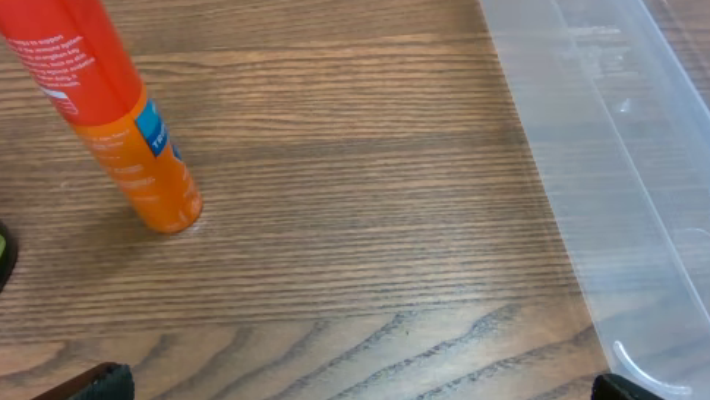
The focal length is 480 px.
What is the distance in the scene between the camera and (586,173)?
9.08 inches

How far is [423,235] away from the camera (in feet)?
0.699

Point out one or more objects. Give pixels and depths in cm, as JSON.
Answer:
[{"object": "orange bottle", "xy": [92, 82], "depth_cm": 14.5}]

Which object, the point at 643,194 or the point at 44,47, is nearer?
the point at 44,47

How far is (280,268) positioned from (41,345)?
9.9 centimetres

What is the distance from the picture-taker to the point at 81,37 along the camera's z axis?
0.136 m

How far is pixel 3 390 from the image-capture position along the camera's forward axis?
0.585 feet

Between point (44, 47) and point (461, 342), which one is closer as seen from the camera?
point (44, 47)

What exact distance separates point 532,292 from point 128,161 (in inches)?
6.61

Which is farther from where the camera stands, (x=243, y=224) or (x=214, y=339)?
(x=243, y=224)

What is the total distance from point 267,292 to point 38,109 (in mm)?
163

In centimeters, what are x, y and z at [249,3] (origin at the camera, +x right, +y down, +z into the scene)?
(-6.4, -11.9, 29.4)

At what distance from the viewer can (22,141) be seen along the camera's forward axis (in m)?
0.240

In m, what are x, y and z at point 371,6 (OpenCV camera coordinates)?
(0.010, -0.117, 0.293)

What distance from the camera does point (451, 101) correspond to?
0.254m

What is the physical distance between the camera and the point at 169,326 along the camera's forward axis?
0.629ft

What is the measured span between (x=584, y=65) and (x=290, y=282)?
20.3cm

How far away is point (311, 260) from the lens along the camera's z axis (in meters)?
0.207
